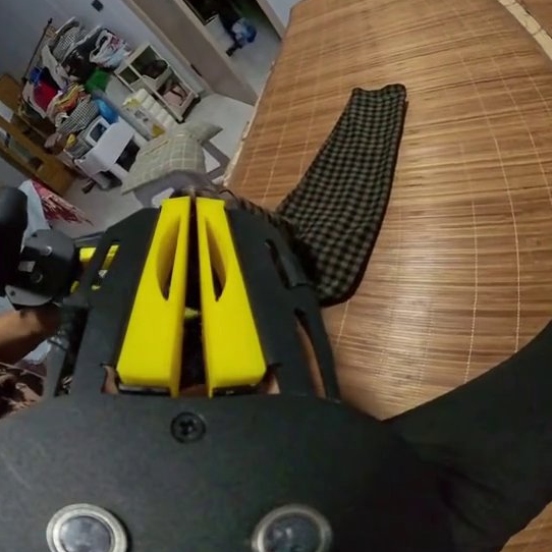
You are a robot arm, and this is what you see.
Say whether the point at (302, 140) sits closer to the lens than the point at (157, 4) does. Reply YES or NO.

YES

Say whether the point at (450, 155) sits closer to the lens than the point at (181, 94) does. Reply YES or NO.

YES

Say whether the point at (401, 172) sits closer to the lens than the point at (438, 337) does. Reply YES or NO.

NO

